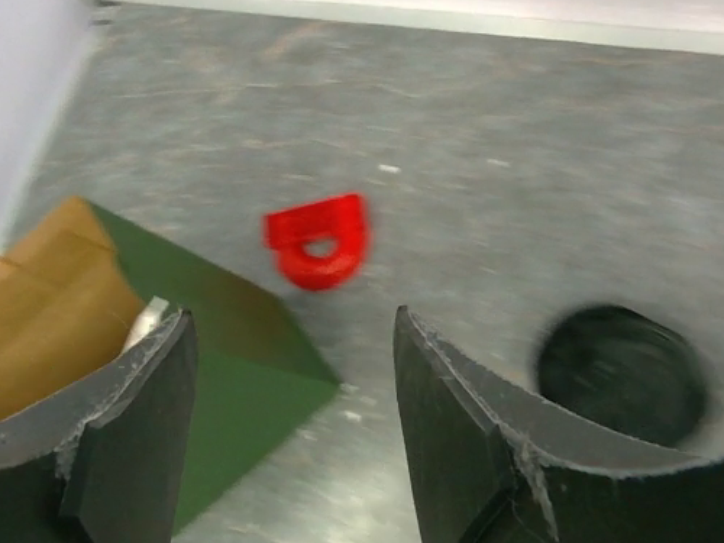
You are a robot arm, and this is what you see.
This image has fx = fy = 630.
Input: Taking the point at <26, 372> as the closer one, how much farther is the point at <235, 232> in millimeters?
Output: about 198mm
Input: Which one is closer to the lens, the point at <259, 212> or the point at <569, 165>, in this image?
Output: the point at <569, 165>
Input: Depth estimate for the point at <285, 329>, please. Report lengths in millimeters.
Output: about 519mm
